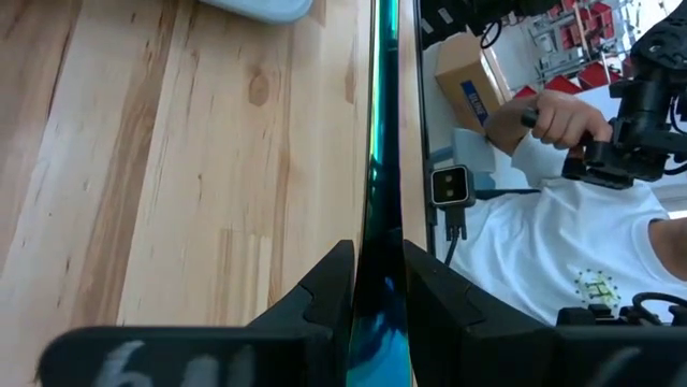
Between the point at (x=283, y=161) and the point at (x=217, y=215), the lens is nearest to the point at (x=217, y=215).
The distance between the lens and the point at (x=310, y=256) is 269 mm.
The camera sees the point at (x=209, y=51) at a depth of 231 mm.
Between the point at (x=206, y=289) and the point at (x=50, y=267), the one that lies farther from the camera is the point at (x=206, y=289).
From the viewpoint of this photo, the point at (x=92, y=160) is 168 mm away.
